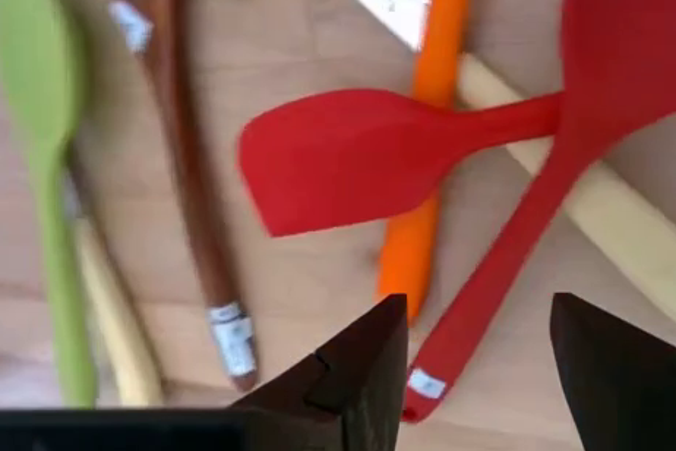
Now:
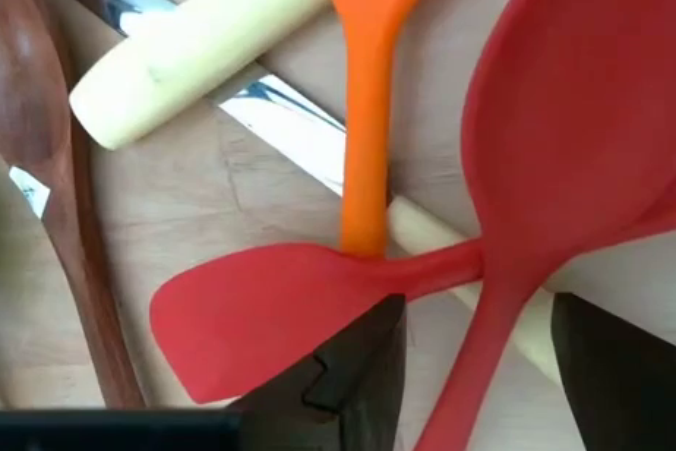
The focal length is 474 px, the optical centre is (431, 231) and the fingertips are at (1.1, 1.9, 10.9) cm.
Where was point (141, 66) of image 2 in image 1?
out of view
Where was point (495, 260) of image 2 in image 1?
[571, 118]
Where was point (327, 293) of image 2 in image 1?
[398, 140]
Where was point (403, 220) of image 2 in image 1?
[470, 76]
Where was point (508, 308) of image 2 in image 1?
[571, 168]
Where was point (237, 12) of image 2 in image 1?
out of view
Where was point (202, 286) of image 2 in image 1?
[284, 126]
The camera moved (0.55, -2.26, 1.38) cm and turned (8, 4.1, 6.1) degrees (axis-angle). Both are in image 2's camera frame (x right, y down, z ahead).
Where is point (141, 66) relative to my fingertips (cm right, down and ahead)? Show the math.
In image 1: out of view, so can't triangulate
Depth by eye ≈ 12.0 cm
Right of the camera ≈ -7.5 cm
Down from the camera ≈ -4.2 cm
Offset = (right, down, depth) - fingertips = (-7.5, -4.2, 12.0) - (1.1, 1.9, 10.9) = (-8.6, -6.1, 1.1) cm
Between the fingers? no
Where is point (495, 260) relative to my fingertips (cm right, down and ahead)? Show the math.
In image 1: (571, 118)
Lens distortion: small
Without the rotation = (571, 118) rotated by (-8, -4.1, -6.1) degrees = (523, 176)
Shift in y = 176 - 260 = -84 px
Pixels from centre = 176 - 231 = -55 px
Depth = (focal length · move down - pixels from centre · move ahead) / shift = (474 · (-2.26) - (-55) · 1.38) / (-84) = (-1071.24 - (-75.9)) / (-84) = -995.34 / (-84) = 11.8 cm
Right of the camera = (x - centre x) · depth / focal length = (495 - 431) · 11.8 / 474 = 1.6 cm
Down from the camera = (y - centre y) · depth / focal length = (260 - 231) · 11.8 / 474 = 0.7 cm
Offset = (right, down, depth) - fingertips = (1.6, 0.7, 11.8) - (1.1, 1.9, 10.9) = (0.5, -1.2, 0.9) cm
Between the fingers? maybe
